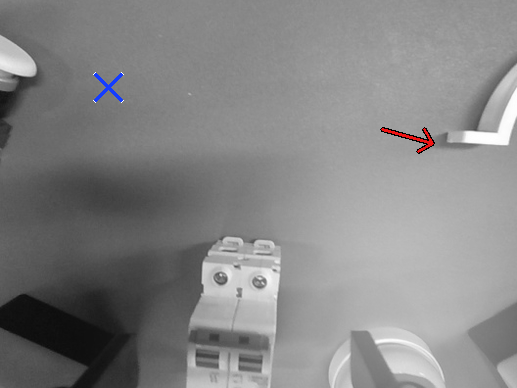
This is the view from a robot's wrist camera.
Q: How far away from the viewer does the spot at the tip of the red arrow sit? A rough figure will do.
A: About 0.20m from the camera.
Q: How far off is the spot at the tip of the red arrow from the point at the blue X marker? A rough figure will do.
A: About 0.17m apart.
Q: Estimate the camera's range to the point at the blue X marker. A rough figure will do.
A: About 0.20m.
